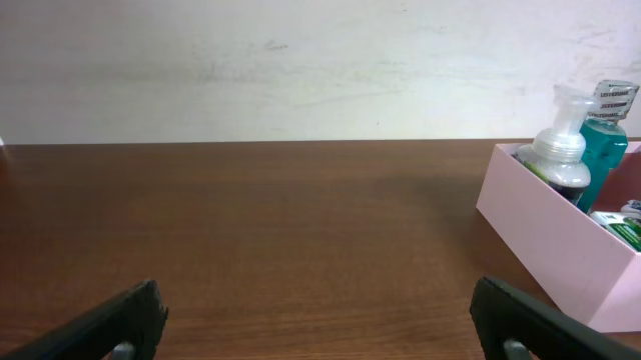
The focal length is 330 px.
Query: How far left/right must the TCP travel to sit in line with the box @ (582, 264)?
Result: 22 centimetres to the right
Query: What distance separates the box from the camera?
Result: 27 centimetres
